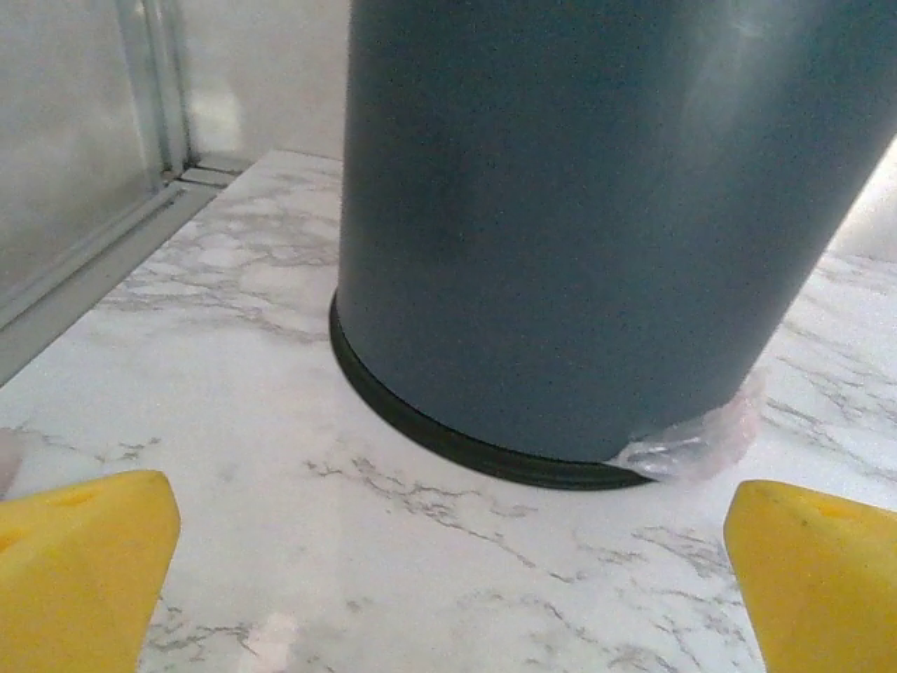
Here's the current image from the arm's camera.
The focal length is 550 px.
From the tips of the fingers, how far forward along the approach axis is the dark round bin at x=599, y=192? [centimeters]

approx. 9.1 cm

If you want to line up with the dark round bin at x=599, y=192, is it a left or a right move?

right

